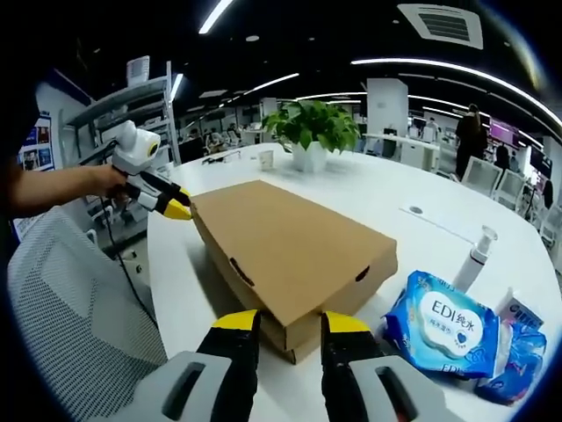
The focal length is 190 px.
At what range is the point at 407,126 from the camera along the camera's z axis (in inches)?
161.54

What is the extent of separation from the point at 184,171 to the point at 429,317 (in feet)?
4.209

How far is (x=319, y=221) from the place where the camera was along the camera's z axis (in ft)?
0.633

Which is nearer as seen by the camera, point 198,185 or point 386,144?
point 198,185

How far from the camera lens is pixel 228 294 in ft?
0.805

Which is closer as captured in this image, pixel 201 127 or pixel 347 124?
pixel 347 124

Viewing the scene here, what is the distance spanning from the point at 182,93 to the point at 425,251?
6.406m

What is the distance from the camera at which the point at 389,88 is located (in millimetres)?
3691

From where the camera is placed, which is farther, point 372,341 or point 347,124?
point 347,124

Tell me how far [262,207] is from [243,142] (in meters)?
6.045

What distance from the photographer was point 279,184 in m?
0.620

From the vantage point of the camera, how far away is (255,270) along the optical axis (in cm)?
13.5

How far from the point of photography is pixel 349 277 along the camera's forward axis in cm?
12.7

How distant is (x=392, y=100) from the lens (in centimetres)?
383.2

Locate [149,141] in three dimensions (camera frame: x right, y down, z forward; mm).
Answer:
(-223, -136, 211)

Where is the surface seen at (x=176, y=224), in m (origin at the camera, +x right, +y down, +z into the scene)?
(-0.307, -0.004, 0.437)

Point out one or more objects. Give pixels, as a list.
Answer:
- grey mesh chair (75, 308)
- pump bottle (477, 255)

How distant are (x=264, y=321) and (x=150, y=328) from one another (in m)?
0.216
